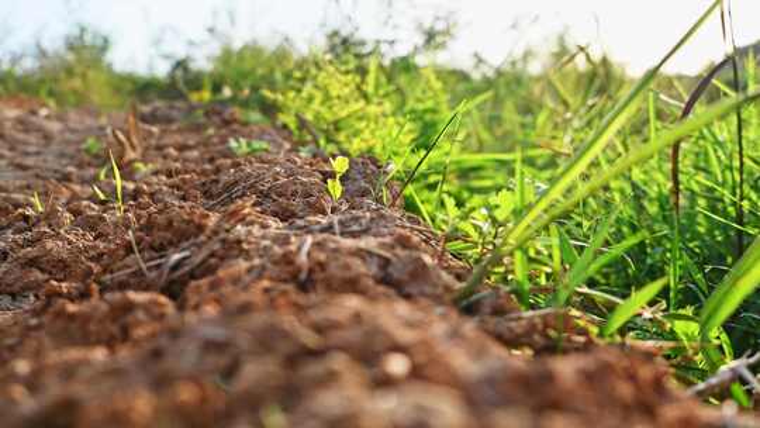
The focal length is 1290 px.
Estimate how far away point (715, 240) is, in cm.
116.7
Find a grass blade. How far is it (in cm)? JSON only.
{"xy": [632, 306], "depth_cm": 75.3}
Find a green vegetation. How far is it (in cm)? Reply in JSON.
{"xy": [338, 173], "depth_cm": 95.7}
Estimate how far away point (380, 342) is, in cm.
62.0
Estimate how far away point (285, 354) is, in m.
0.618
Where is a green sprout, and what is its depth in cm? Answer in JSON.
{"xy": [117, 185], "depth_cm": 96.4}
